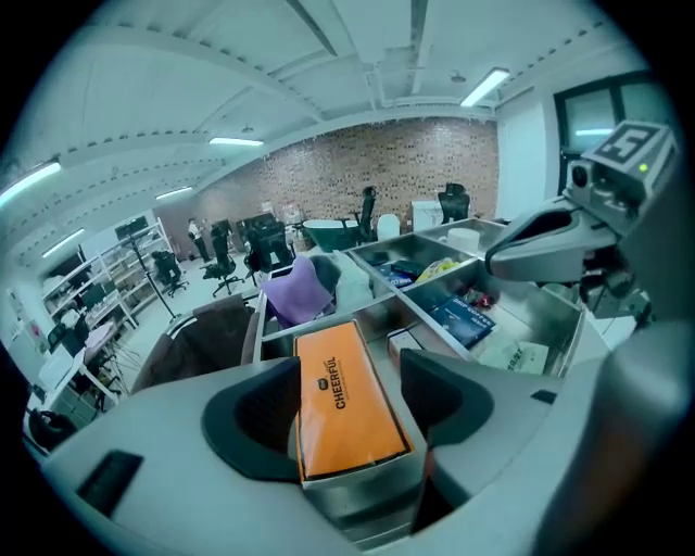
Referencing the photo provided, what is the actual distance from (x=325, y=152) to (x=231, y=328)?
370.6 cm

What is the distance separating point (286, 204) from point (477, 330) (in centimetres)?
420.0

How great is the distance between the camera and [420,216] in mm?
2987

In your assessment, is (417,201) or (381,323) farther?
(417,201)

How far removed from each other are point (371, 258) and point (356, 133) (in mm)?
3480

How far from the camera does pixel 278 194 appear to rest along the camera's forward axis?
3.54m

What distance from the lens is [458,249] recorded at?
34.2 centimetres

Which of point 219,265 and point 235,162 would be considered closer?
point 219,265

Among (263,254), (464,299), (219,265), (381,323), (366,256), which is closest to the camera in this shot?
(381,323)

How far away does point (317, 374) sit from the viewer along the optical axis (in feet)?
0.50

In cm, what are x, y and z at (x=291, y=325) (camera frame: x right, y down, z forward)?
(-10.2, 8.8, 26.8)

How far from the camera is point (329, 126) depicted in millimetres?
2606

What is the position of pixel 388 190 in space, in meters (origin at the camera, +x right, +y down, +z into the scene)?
(0.770, -1.718, 3.102)

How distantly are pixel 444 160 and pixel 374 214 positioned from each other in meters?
1.83

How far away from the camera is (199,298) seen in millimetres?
2347

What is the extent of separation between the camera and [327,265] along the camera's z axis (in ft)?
1.04

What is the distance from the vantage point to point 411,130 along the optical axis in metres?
2.43

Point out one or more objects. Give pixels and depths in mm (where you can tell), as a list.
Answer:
- white packet (520, 354)
- brick wall (368, 162): 2896 mm
- orange box (348, 417): 112 mm
